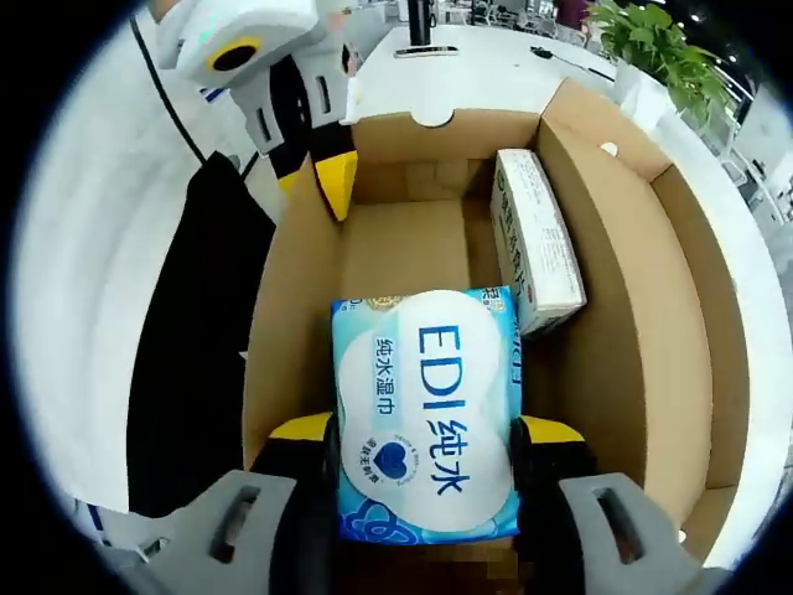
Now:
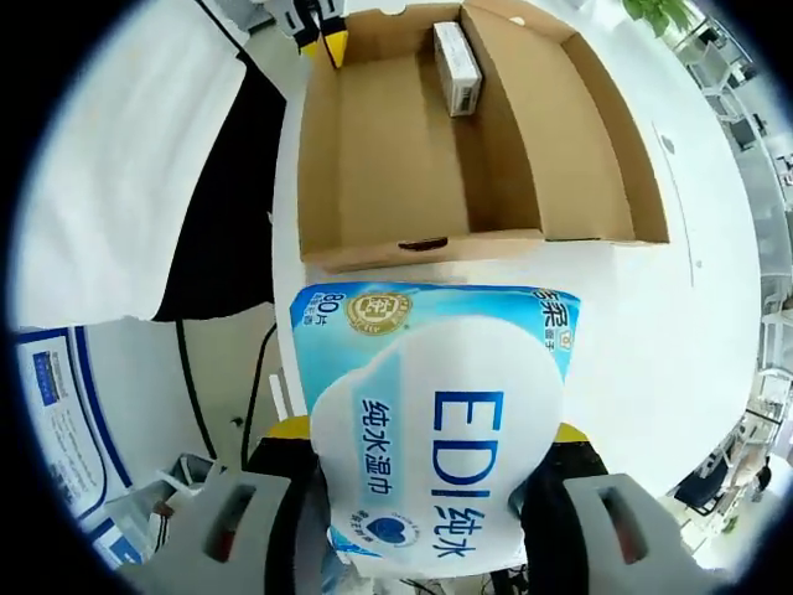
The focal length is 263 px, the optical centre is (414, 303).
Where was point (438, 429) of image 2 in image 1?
moved
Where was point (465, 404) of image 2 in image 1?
moved
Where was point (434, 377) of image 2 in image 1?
moved
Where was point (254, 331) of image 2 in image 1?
hidden
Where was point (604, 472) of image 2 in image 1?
on the gripper
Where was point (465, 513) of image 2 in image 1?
moved
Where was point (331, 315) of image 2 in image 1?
moved
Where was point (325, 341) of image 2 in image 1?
moved
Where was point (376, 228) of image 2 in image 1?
hidden
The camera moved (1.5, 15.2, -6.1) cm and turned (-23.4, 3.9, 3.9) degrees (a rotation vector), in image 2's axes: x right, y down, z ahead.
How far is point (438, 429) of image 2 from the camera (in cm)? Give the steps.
Match in image 1: it moved, so can't triangulate
Depth ≈ 6.4 cm
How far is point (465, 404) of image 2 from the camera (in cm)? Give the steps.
Match in image 1: it moved, so can't triangulate
Depth ≈ 6.3 cm
